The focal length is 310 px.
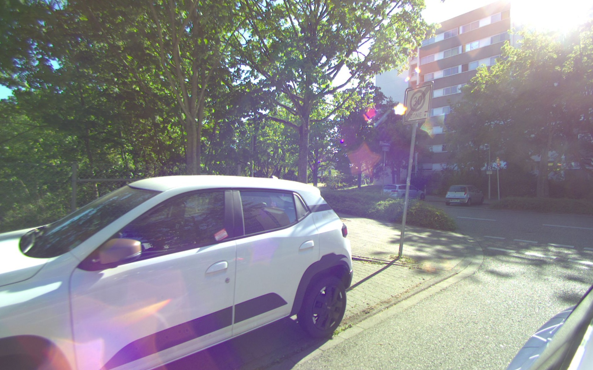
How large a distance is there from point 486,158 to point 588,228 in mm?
21462

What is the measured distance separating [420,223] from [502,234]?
7.42 ft

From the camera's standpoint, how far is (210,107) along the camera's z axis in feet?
24.0

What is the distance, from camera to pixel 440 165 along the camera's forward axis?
50567 millimetres

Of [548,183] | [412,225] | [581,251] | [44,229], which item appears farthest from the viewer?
[548,183]

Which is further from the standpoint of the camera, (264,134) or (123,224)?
(264,134)

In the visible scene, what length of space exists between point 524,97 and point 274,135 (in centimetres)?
3361

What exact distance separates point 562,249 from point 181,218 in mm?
8046

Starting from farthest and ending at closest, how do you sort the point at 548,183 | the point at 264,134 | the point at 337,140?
the point at 264,134 → the point at 337,140 → the point at 548,183

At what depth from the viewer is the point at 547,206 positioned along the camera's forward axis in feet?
59.3

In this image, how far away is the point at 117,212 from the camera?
2.11m

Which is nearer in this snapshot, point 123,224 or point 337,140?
point 123,224

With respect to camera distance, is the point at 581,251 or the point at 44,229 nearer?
the point at 44,229

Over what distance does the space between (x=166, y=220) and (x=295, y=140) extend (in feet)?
114

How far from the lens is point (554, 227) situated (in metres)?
10.4

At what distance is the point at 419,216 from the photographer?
10.5m

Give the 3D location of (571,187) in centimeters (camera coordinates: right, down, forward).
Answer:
(2165, 23, 2491)

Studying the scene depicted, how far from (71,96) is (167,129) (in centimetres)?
407

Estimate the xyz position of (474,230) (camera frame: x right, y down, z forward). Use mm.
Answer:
(5511, 1348, 9738)

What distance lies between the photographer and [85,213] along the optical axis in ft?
7.57

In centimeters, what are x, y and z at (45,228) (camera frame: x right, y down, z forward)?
(-195, 32, 239)

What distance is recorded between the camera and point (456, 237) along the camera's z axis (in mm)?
8082

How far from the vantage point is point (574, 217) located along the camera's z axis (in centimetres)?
1446
